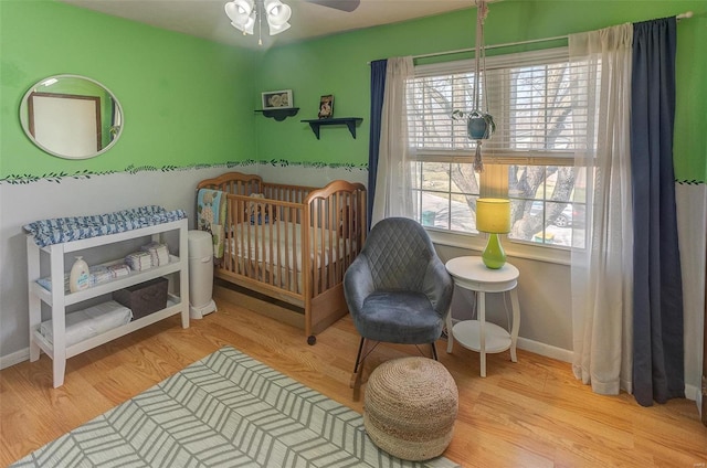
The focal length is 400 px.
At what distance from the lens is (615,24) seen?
84.4 inches

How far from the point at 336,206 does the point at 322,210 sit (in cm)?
16

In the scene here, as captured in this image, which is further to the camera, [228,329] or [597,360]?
[228,329]

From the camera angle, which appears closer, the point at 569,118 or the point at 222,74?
the point at 569,118

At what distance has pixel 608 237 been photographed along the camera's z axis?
86.2 inches

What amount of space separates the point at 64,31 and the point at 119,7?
0.38 metres

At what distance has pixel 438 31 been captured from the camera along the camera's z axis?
8.98 ft

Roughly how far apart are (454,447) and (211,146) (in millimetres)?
3053

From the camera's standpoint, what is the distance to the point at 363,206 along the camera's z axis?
327cm

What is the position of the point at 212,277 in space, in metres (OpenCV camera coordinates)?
(-1.17, 0.36, 3.28)

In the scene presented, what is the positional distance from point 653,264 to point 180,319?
3191 mm

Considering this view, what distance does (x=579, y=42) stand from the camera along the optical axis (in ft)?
7.18

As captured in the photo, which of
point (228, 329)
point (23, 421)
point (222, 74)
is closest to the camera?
point (23, 421)

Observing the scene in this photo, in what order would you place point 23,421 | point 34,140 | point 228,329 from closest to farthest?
point 23,421, point 34,140, point 228,329

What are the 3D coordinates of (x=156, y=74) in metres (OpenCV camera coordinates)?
(-1.54, -1.25, 3.09)

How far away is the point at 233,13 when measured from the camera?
1686mm

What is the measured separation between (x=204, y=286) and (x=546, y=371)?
8.34 ft

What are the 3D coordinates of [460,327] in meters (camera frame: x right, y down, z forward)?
(0.73, 0.64, 2.72)

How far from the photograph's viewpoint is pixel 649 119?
6.65ft

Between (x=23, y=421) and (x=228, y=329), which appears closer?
(x=23, y=421)

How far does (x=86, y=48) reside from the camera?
266 centimetres

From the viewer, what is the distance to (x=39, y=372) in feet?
8.00

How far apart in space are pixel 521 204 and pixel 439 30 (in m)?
1.33
